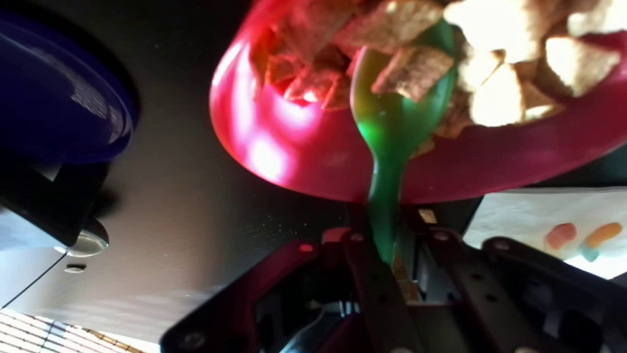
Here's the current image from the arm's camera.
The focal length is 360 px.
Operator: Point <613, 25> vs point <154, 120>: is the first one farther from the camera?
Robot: No.
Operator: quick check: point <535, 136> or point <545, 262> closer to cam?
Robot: point <545, 262>
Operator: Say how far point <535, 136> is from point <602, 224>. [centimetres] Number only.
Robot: 17.6
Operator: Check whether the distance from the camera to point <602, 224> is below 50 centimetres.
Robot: Yes.
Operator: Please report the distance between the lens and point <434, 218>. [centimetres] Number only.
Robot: 25.3
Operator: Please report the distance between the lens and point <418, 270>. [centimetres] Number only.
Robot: 13.3
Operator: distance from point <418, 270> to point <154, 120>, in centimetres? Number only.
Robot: 14.6
